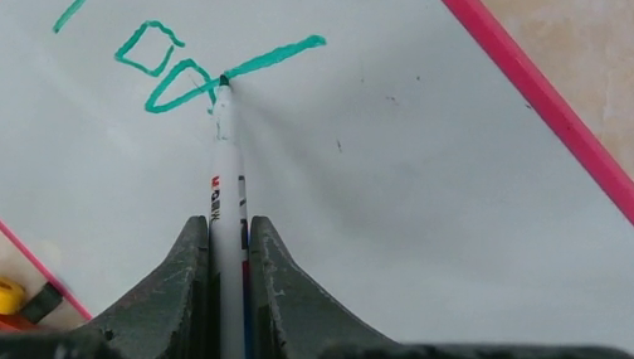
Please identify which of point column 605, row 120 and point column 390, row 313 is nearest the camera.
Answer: Point column 390, row 313.
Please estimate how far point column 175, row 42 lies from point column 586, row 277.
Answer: 14.6 cm.
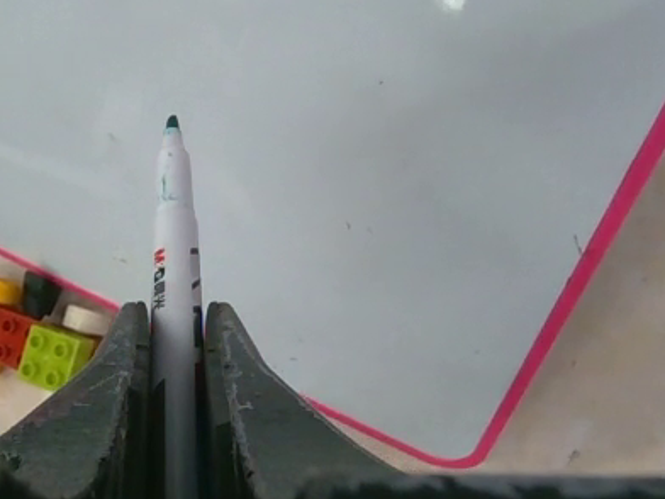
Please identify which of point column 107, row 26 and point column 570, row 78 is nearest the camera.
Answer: Point column 570, row 78.
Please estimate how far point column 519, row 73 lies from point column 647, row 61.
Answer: 3.3 cm.
